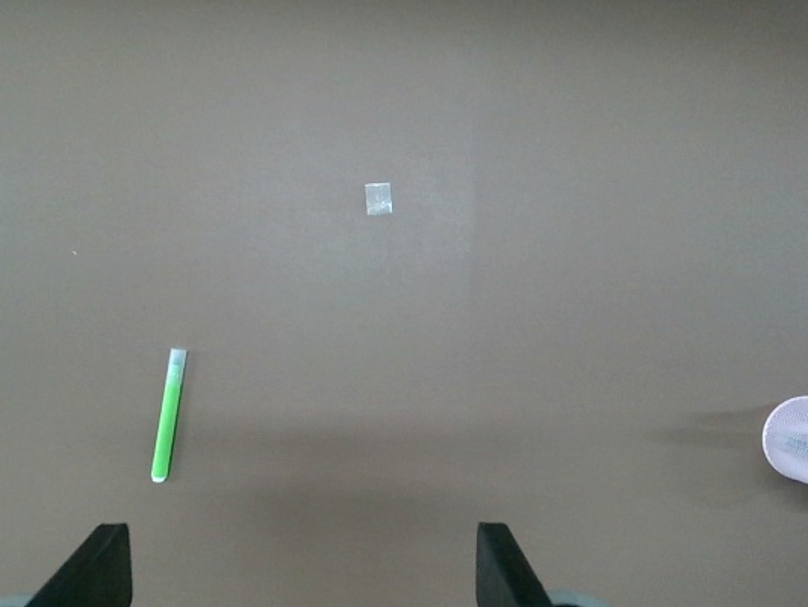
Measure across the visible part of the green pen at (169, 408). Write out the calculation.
Real size ≈ 13.2 cm
Edges: (158, 482), (179, 349)
Apparent size = √((179 − 158)² + (482 − 349)²) = 135 px
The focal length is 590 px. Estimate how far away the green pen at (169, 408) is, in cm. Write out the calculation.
Depth = focal length × real size ÷ apparent size = 590 × 13.2 ÷ 135 = 57.7 cm
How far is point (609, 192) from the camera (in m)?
0.559
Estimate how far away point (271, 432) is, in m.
0.574
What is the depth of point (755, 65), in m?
0.551
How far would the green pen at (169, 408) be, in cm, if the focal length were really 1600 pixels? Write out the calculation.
Depth = focal length × real size ÷ apparent size = 1600 × 13.2 ÷ 135 = 156.4 cm
